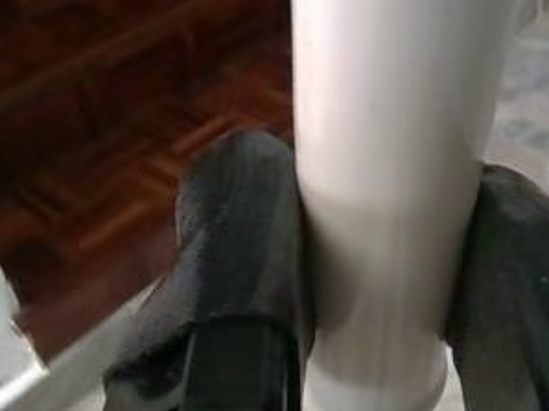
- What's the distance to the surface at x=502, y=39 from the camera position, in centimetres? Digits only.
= 6.9
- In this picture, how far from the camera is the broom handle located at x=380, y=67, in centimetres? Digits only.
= 6.7
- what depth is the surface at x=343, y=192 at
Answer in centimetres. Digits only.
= 7.8
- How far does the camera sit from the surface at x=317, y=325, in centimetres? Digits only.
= 9.3
